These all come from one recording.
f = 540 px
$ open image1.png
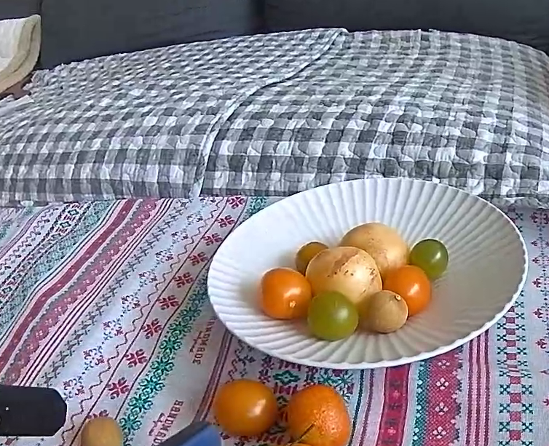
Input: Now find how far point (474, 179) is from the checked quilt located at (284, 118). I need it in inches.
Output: Roughly 8.1 in
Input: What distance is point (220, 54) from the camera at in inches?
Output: Roughly 34.7 in
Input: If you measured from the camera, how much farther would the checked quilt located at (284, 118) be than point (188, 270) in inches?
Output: Roughly 4.0 in
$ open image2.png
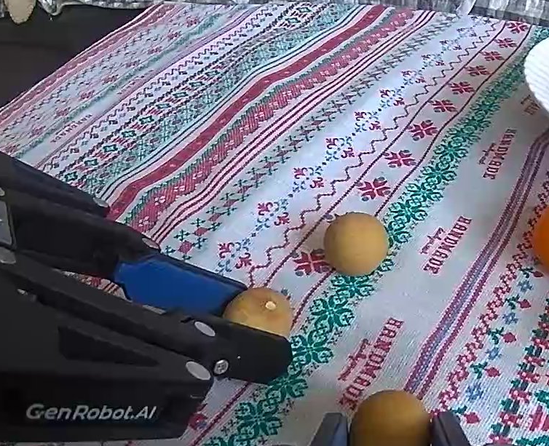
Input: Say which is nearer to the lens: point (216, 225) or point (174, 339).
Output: Point (174, 339)
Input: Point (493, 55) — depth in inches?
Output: Roughly 14.1 in
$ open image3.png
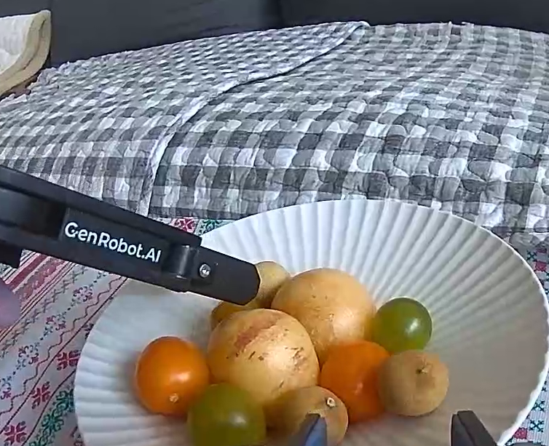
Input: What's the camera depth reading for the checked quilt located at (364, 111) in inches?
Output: Roughly 15.8 in
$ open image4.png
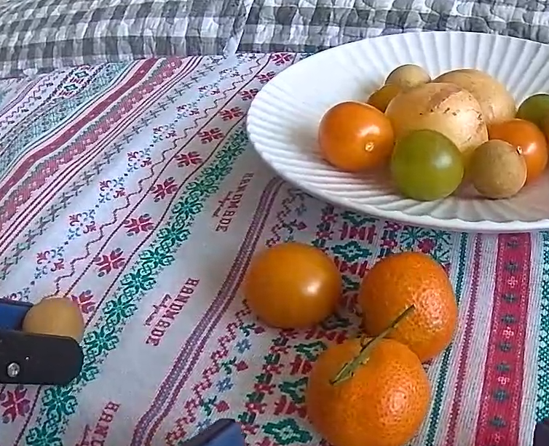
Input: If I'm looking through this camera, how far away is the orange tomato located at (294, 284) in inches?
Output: Roughly 7.7 in
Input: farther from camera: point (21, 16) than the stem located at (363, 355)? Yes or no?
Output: Yes
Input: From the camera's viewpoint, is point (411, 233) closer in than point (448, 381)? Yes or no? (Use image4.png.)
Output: No
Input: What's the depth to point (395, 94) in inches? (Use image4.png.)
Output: Roughly 10.7 in
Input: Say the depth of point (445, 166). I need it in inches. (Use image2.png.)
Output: Roughly 10.6 in
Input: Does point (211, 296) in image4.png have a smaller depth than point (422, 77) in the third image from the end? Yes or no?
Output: Yes
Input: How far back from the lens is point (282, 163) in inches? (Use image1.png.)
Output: Roughly 20.2 in
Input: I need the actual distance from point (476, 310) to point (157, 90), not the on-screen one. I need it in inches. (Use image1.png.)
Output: Roughly 21.8 in
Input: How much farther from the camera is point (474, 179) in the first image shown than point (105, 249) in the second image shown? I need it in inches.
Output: 9.9 in
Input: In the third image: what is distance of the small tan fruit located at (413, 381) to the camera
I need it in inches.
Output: Roughly 7.6 in
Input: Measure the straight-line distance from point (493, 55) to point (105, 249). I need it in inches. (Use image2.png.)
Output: Roughly 12.1 in
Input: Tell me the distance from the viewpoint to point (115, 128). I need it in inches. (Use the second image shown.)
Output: Roughly 15.3 in
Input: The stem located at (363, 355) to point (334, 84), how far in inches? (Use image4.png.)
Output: Roughly 7.9 in
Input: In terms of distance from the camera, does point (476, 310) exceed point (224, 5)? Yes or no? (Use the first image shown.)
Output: No
